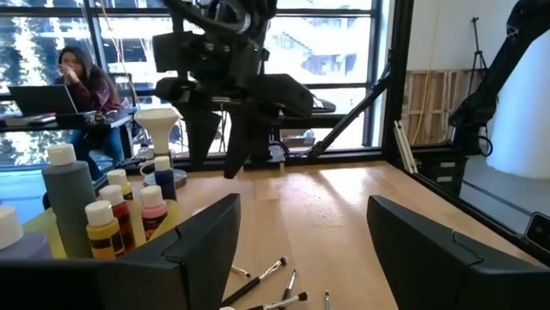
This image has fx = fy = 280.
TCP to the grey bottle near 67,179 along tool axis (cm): 22
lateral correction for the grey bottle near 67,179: left
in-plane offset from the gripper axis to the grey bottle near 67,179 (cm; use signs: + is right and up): -28, -9
